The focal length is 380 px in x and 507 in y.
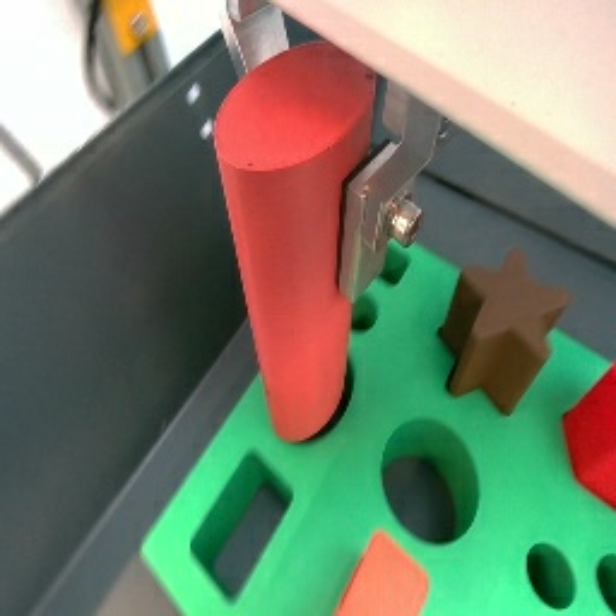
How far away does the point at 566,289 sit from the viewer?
31.2 cm

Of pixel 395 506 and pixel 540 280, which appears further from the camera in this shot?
pixel 540 280

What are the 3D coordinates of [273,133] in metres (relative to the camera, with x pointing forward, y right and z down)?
(0.103, -0.008, -0.036)

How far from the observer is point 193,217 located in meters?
0.265

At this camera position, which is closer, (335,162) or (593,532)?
(335,162)

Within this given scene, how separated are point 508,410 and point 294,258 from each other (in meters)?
0.162

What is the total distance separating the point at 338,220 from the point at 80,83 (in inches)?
9.62

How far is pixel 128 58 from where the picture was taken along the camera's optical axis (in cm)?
25.7

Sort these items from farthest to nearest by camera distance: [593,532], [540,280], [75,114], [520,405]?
1. [540,280]
2. [75,114]
3. [520,405]
4. [593,532]

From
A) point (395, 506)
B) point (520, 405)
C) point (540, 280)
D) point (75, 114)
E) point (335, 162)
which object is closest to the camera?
point (335, 162)

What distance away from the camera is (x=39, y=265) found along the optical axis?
19.9cm

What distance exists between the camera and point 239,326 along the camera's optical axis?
12.55 inches

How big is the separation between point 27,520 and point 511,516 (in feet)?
0.898

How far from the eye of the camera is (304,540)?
19.6cm

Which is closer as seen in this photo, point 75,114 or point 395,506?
point 395,506

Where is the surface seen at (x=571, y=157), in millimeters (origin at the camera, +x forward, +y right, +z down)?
(63, 46, -19)

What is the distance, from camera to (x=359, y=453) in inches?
8.45

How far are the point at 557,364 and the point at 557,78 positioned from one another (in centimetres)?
21.2

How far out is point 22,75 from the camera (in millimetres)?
234

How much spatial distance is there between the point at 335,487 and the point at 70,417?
16.3cm

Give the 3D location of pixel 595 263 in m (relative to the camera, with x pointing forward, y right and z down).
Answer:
(0.322, 0.255, -0.029)

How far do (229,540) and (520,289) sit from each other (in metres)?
0.208

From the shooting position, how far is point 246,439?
0.733ft
